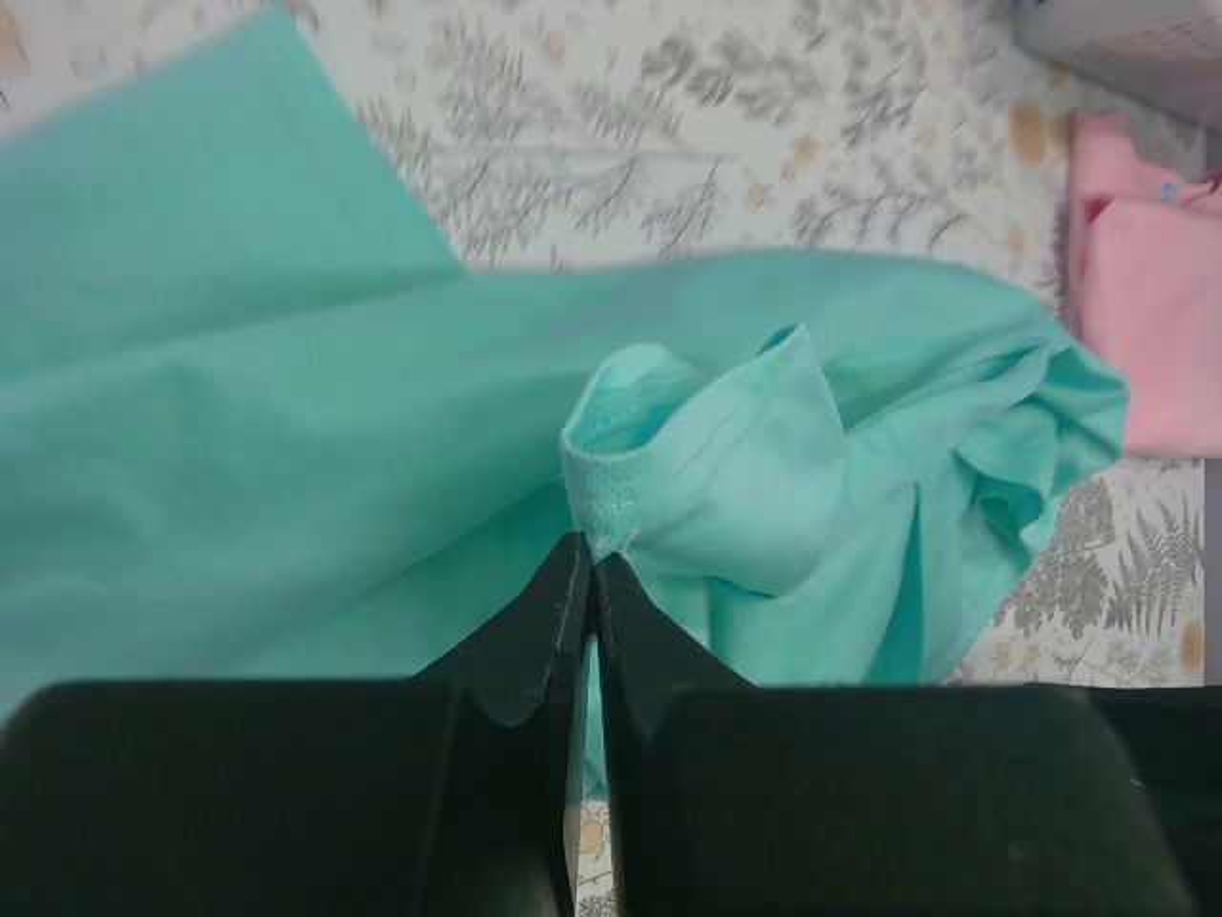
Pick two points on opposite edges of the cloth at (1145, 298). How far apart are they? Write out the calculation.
Physical span ≈ 19.6 cm
Edge pixels: (1145, 163), (1145, 453)
Span in pixels = 453 - 163 = 290 px
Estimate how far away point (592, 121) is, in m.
0.284
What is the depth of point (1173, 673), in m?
0.553
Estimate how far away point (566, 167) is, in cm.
27.8
